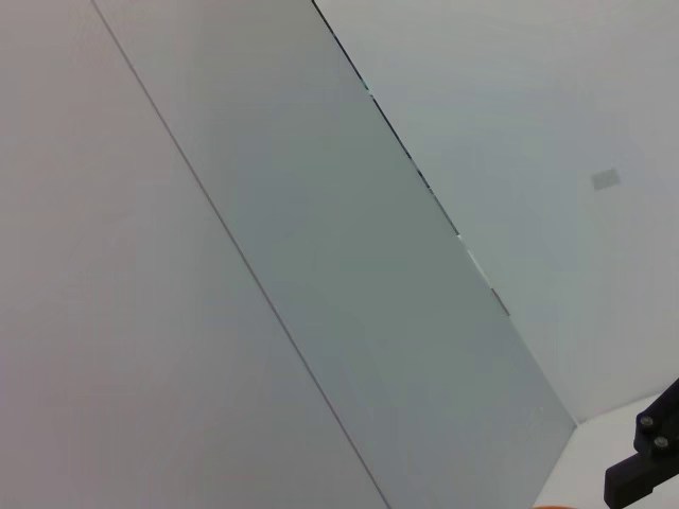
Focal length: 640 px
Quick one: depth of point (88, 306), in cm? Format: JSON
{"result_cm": 48.4}
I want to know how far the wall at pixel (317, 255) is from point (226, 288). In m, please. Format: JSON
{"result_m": 0.147}
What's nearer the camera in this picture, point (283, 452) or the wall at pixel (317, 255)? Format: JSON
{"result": "point (283, 452)"}
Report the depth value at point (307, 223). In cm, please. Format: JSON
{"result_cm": 72.4}
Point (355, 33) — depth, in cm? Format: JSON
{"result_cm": 97.8}
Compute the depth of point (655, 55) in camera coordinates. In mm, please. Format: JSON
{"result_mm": 793}
